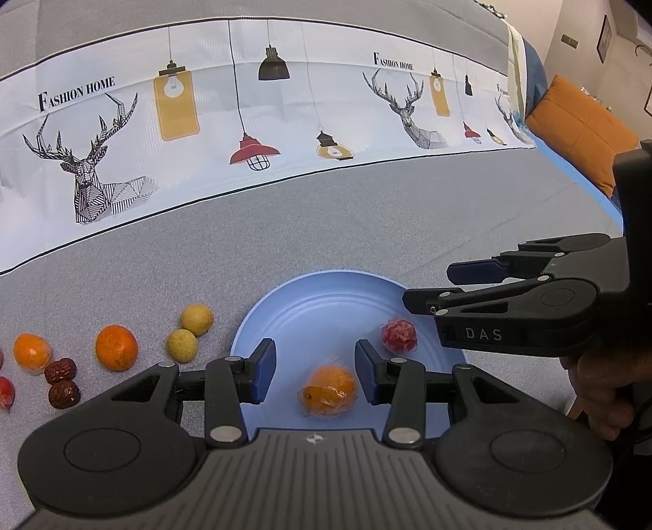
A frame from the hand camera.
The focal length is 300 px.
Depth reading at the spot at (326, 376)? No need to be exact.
It's about 0.21 metres away.

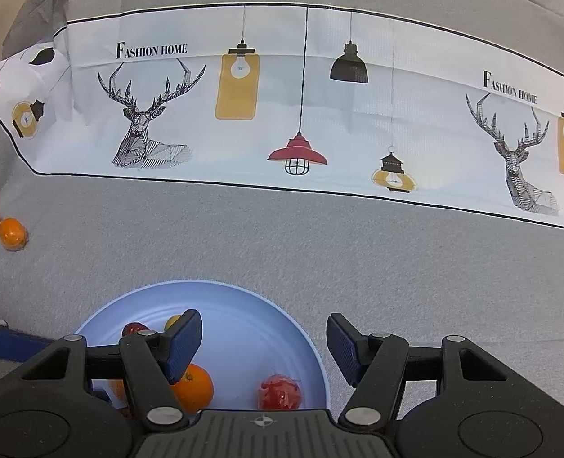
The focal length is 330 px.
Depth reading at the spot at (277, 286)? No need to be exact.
It's about 0.31 metres away.

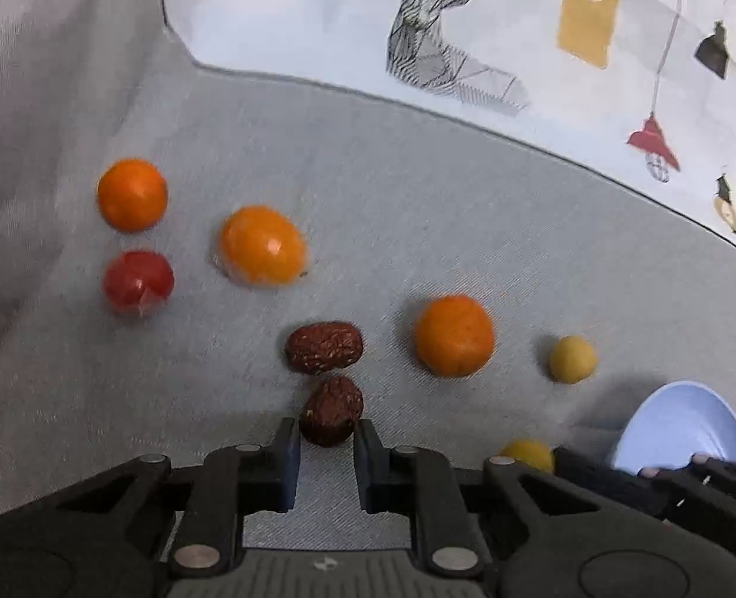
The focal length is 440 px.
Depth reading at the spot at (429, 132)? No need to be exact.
It's about 0.29 metres away.

